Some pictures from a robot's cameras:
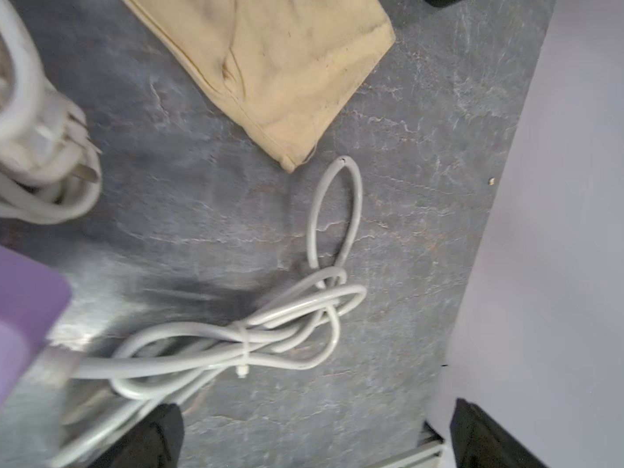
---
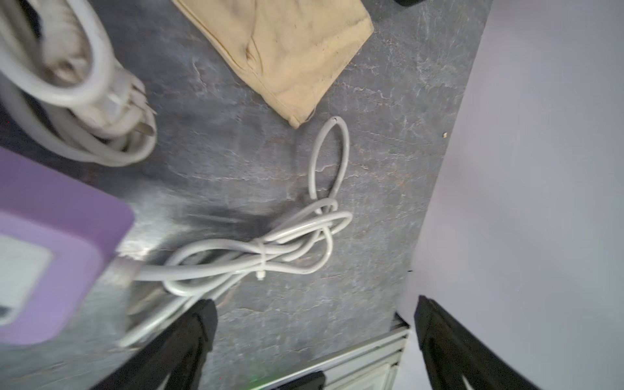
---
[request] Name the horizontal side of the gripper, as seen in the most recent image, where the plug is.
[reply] Left
